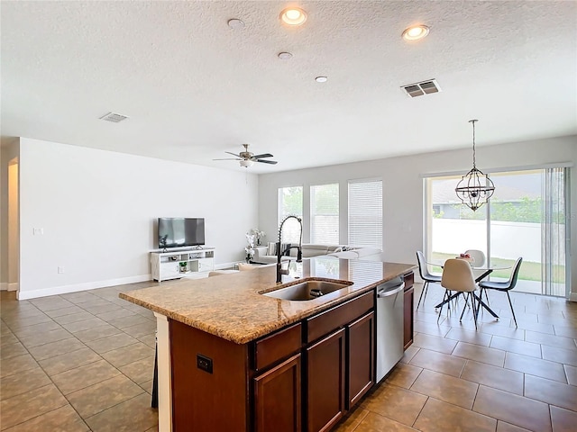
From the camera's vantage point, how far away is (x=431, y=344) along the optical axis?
3406 millimetres

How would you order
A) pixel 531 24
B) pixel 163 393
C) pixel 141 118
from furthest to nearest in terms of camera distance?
1. pixel 141 118
2. pixel 531 24
3. pixel 163 393

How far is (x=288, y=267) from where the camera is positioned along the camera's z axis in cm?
285

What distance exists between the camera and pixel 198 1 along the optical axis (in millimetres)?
1881

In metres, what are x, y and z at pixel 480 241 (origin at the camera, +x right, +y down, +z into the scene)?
(3.73, 0.50, 5.98)

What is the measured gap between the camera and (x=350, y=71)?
2.81 m

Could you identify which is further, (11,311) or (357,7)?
(11,311)

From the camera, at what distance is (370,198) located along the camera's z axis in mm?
7289

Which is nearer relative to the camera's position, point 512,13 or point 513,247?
point 512,13

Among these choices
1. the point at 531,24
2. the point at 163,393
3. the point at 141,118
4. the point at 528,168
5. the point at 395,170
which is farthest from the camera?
the point at 395,170

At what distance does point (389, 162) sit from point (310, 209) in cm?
246

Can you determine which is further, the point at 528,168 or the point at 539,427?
the point at 528,168

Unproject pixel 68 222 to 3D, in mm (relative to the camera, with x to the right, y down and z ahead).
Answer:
(-4059, 125, 5707)

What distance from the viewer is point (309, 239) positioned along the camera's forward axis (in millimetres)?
8492

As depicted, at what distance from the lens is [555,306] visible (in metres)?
4.76

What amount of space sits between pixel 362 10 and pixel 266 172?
7263mm

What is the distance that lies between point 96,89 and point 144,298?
250 centimetres

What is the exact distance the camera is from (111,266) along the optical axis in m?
6.27

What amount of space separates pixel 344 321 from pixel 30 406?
244 centimetres

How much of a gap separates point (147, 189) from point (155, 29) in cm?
522

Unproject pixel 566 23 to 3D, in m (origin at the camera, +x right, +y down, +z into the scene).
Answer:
(1.91, -1.32, 2.12)

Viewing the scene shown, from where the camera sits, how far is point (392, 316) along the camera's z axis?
8.78ft

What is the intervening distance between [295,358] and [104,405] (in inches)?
68.3
